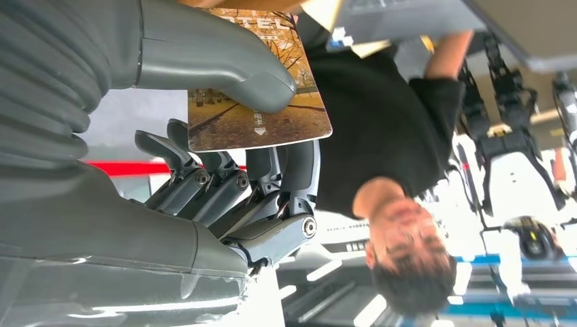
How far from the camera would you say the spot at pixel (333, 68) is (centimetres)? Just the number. 73.5
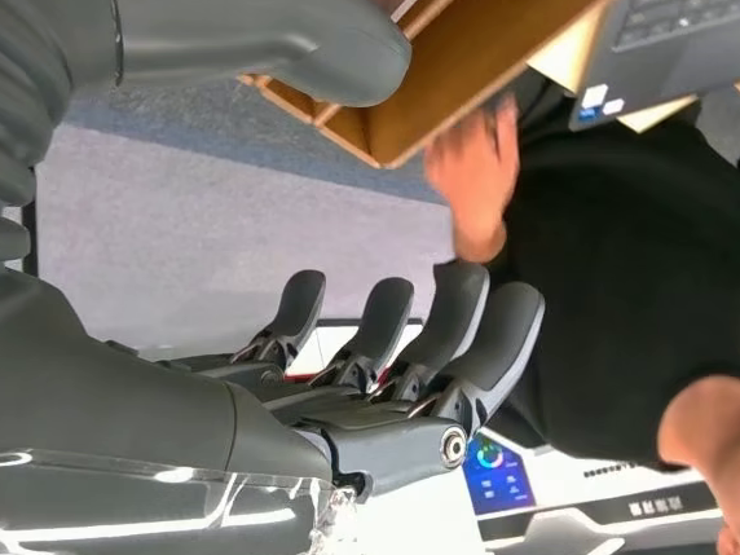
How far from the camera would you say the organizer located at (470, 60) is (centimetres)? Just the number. 18.9
